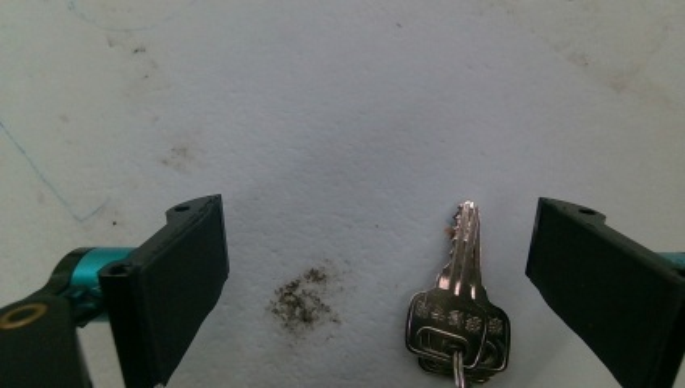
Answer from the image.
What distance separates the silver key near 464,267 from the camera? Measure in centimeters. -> 11.3 cm.
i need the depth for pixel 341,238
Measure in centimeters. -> 12.5 cm.
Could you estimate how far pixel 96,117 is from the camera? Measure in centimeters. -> 14.4 cm.
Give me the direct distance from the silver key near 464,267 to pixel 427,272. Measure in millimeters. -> 13 mm.
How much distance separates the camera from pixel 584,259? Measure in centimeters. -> 7.7 cm.
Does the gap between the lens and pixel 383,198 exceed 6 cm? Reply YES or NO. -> YES.
